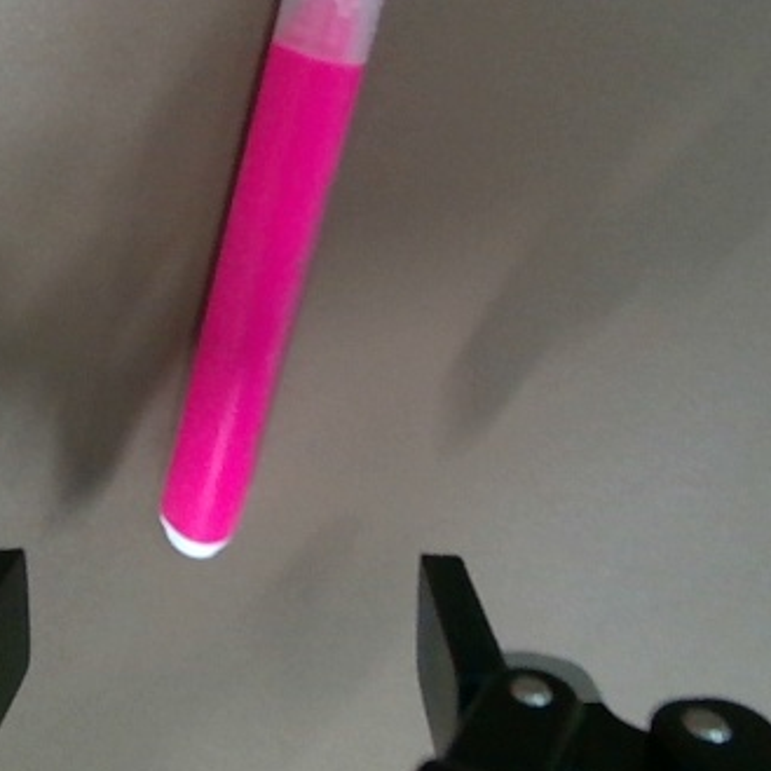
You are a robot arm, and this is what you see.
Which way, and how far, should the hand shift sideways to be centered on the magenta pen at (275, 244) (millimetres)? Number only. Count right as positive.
8
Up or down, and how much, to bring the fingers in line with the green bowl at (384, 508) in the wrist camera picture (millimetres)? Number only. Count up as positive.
No green bowl visible
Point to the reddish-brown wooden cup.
Not in view
